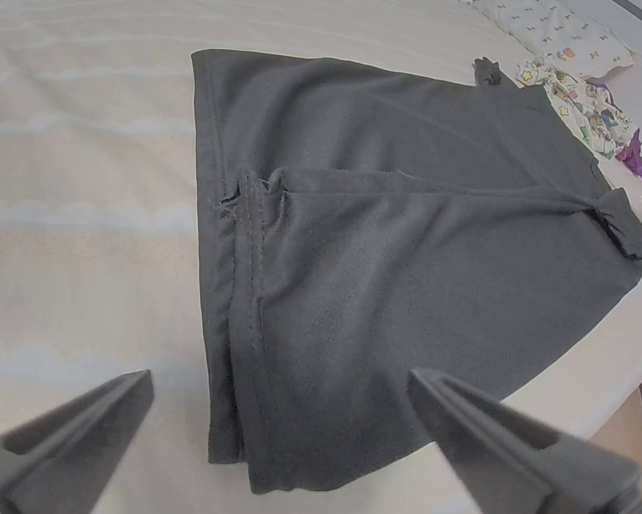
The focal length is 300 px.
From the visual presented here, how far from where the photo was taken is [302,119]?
0.196 meters

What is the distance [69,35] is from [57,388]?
14.28 inches

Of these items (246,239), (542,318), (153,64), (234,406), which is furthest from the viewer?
(153,64)

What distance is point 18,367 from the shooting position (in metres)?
0.082

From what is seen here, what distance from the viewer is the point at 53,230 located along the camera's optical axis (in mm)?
115

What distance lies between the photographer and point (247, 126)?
178 millimetres

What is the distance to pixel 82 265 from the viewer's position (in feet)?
0.371

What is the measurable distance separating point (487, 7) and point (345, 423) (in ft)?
5.405

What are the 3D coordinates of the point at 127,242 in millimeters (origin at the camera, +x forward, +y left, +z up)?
(126, 94, 6)

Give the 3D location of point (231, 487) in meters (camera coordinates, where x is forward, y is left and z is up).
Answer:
(0.092, 0.030, -0.087)

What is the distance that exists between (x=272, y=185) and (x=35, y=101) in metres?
0.207

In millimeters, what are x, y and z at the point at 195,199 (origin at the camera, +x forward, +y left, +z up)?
(150, 68, 31)

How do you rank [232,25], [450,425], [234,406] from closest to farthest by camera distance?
[450,425]
[234,406]
[232,25]

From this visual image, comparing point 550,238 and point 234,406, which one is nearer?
point 234,406

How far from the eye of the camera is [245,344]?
112 mm

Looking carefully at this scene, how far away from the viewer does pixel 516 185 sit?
0.241 meters

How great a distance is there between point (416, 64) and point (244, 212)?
0.361 m

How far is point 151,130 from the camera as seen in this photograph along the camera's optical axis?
165 millimetres

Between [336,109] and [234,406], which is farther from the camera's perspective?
[336,109]

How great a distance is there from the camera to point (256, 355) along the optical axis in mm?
110

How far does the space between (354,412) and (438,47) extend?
57.3 cm

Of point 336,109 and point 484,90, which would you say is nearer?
point 336,109

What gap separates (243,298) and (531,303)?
174 millimetres
